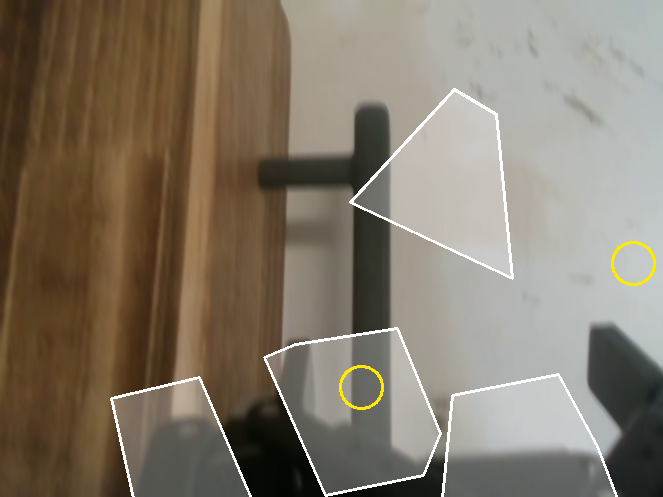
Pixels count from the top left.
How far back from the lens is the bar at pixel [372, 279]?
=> 23.5 cm.
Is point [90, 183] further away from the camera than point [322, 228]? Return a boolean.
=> False
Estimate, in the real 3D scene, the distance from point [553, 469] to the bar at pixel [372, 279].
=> 13.1 cm.
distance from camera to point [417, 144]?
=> 32.2 cm.
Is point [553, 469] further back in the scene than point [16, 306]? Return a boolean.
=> False
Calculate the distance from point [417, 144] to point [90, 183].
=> 17.6 cm.
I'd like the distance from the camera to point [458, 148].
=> 31.8 cm.
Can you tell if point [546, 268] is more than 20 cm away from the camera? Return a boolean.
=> True
